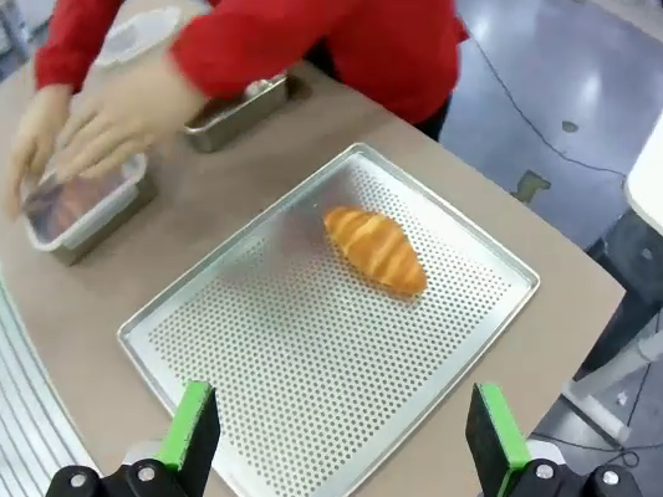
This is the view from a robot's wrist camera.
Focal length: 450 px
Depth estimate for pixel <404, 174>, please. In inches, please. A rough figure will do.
23 in
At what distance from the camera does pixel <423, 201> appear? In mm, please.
564 mm
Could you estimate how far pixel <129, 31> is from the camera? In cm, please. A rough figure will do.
83 cm
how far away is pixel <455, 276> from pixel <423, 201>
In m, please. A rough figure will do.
0.11 m
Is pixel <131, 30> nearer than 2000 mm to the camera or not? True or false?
True
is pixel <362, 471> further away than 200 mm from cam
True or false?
True
